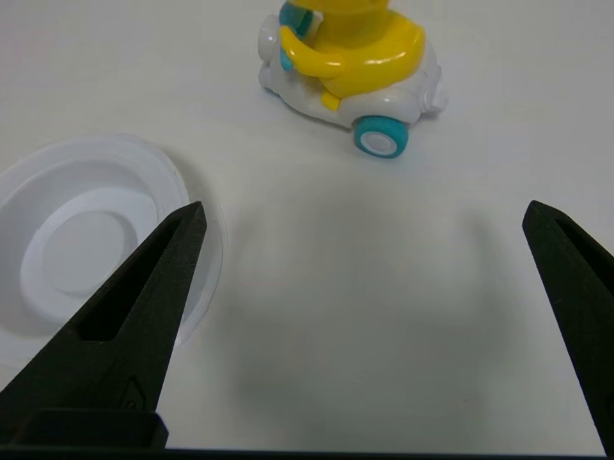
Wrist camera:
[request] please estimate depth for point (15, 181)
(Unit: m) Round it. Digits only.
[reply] 0.19
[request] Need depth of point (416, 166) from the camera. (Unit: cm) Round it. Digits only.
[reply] 21
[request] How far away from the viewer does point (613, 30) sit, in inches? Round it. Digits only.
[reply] 9
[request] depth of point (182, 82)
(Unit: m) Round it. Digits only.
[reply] 0.25
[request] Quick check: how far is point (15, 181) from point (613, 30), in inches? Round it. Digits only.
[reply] 13
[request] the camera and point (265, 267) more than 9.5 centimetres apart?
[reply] yes
